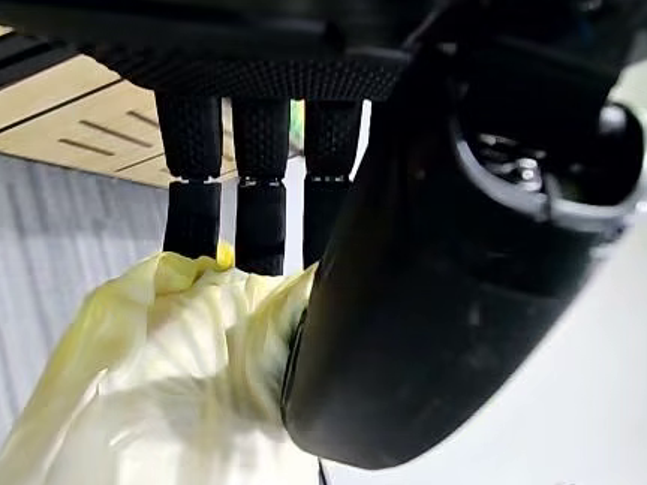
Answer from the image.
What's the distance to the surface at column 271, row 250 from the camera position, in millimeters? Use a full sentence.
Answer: In camera coordinates, the surface at column 271, row 250 has a depth of 154mm.
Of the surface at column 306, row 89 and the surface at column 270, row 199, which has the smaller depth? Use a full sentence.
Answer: For the surface at column 306, row 89 versus the surface at column 270, row 199, closer to the camera is the surface at column 306, row 89.
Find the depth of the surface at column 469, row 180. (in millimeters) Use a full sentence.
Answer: Seen from the camera, the surface at column 469, row 180 lies at a depth of 45mm.
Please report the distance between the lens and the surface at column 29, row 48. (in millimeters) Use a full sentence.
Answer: From the look of it, the surface at column 29, row 48 is 710mm from the camera.
